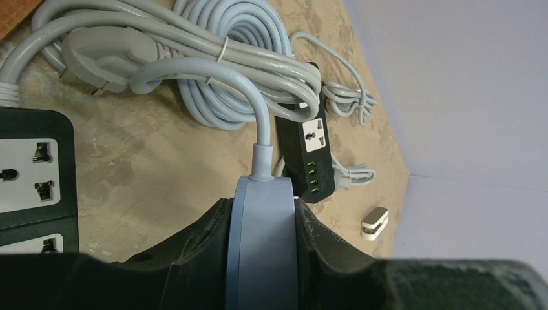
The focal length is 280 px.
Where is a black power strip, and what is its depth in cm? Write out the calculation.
Pixel: (303, 138)
Endpoints: (280, 153), (329, 147)
Size in the image = √((329 - 280)² + (153 - 147)²) = 49 px
Actual size ≈ 5.8 cm
Distance from the camera = focal length × actual size / size in the image = 280 × 5.8 / 49 = 33.1 cm
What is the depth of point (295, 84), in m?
0.20
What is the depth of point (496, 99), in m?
0.50
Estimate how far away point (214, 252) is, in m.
0.09
